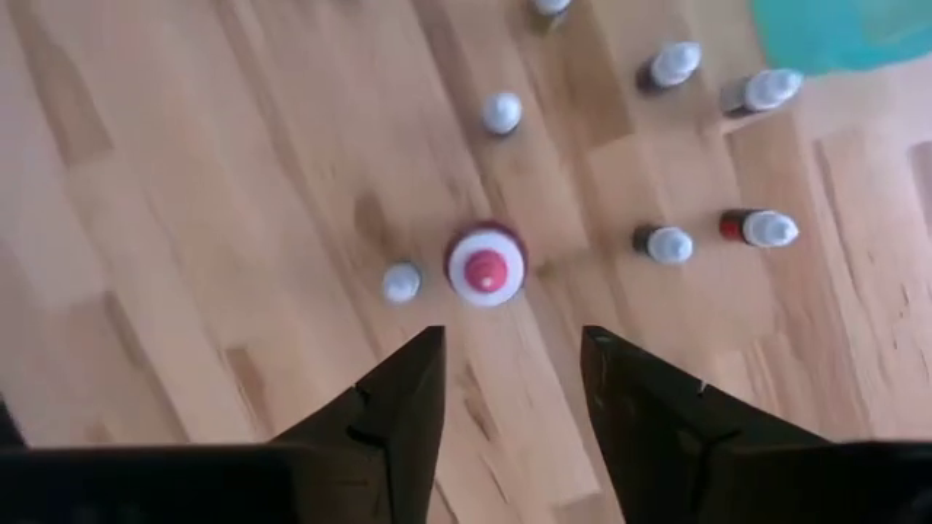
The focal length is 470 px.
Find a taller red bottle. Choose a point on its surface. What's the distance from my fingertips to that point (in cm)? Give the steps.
Where the fingertips would meet: at (519, 344), depth ≈ 10.9 cm
Taller red bottle: at (485, 265), depth ≈ 16.6 cm
Forward = object depth − fingertip depth = 16.6 − 10.9 = 5.7 cm
Right of the fingertips ≈ -0.6 cm
Down from the fingertips ≈ -1.8 cm
Total distance = √(forward² + right² + down²) = √(5.7² + (-0.6)² + (-1.8)²) = 6.0 cm
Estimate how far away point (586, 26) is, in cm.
25.1
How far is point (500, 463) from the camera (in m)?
0.29
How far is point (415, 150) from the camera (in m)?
0.26
